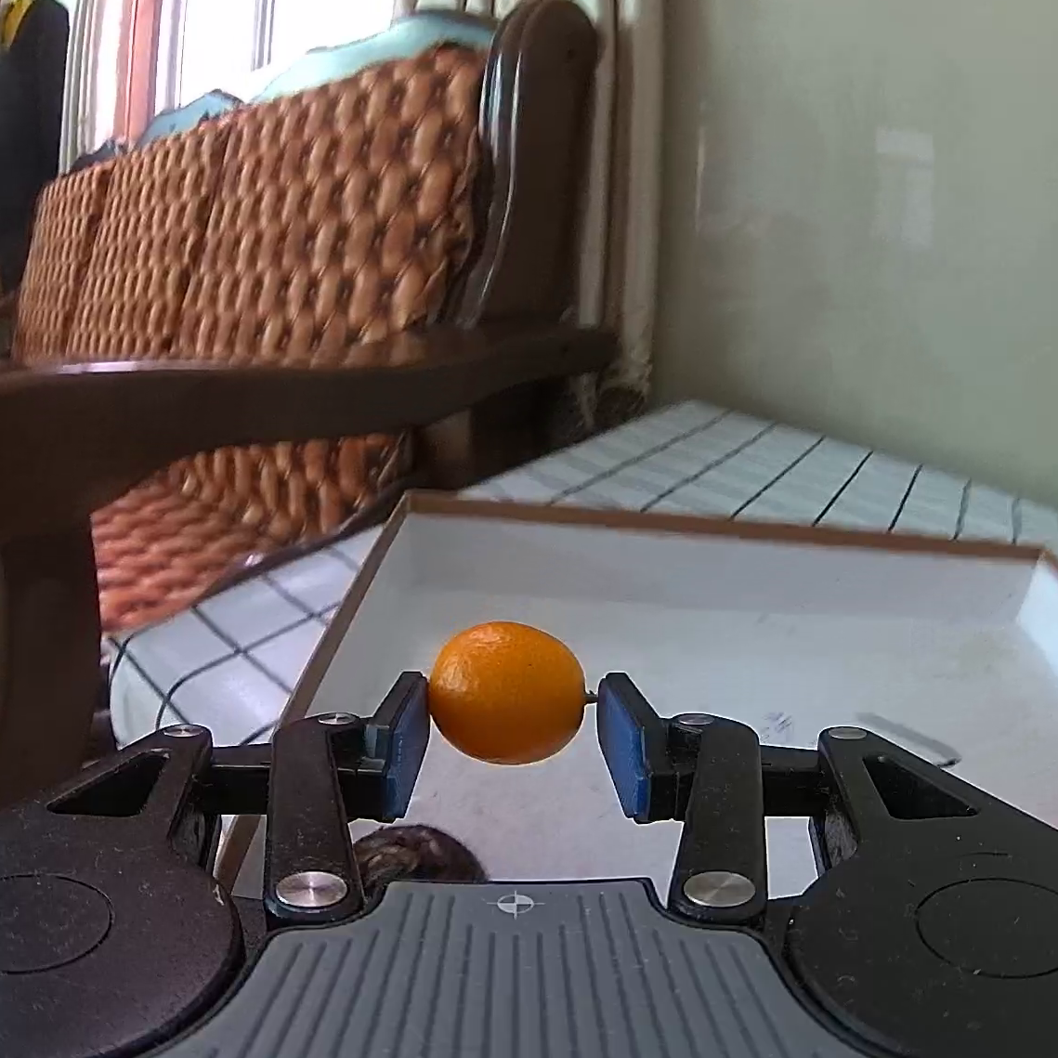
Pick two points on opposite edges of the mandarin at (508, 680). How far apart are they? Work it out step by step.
Actual size ≈ 3.1 cm
Edges: (508, 621), (508, 764)
Size in pixels = 764 − 621 = 143 px
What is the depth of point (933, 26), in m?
0.418
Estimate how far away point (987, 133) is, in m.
0.428
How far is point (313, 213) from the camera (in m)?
0.667
